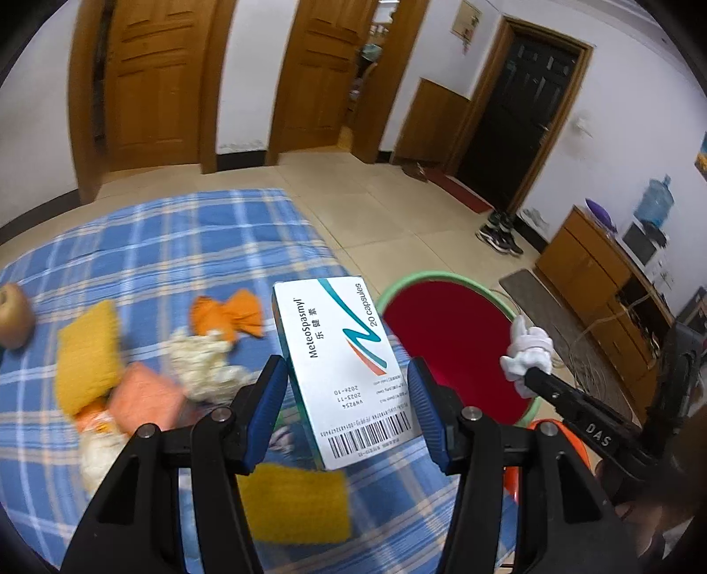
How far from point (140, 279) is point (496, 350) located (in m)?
0.489

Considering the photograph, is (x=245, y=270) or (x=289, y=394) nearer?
(x=289, y=394)

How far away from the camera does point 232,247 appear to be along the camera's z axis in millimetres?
290

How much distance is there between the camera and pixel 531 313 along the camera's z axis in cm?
129.1

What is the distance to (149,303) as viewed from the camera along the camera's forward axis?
0.213 meters

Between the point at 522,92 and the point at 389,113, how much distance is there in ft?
4.594

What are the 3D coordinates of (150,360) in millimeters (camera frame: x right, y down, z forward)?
(-169, 58, 179)

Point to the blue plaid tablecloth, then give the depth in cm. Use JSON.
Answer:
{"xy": [177, 239], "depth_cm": 27.6}

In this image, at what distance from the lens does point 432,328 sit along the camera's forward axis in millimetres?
435

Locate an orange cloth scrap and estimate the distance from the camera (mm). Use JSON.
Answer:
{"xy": [228, 314], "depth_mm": 213}

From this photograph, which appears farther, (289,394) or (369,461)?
(289,394)

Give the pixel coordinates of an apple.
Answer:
(13, 316)

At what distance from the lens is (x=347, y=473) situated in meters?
0.166

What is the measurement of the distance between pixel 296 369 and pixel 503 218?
2398 mm

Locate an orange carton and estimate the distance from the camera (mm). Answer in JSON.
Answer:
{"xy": [142, 398], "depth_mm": 122}

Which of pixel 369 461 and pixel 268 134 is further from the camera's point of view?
pixel 268 134

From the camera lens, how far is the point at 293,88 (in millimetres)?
1552

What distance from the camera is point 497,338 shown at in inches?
14.70

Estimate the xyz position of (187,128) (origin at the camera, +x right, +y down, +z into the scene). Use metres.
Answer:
(-1.088, -1.094, 1.333)

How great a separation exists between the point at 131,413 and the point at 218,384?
0.065m

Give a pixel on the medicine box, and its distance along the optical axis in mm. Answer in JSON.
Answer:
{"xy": [345, 371], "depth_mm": 111}

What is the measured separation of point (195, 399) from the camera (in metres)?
0.144
